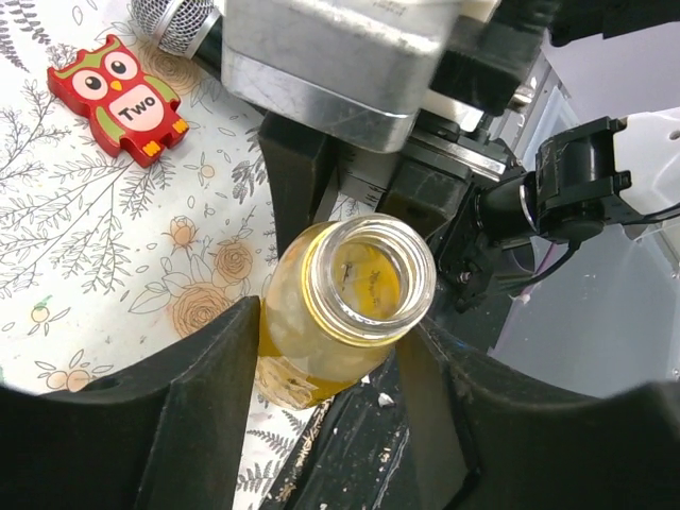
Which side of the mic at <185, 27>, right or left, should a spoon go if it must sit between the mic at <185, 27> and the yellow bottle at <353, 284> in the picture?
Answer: Right.
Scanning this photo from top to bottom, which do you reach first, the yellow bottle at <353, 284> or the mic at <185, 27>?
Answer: The mic.
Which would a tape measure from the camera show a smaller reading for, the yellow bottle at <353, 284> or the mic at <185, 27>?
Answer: The yellow bottle.
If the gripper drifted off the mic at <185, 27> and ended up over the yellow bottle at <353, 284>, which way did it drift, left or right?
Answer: Right.
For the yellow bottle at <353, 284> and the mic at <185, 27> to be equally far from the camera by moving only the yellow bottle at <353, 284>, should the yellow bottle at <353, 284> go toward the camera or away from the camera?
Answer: Away from the camera.
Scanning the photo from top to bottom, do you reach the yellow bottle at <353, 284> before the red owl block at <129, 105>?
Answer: No.
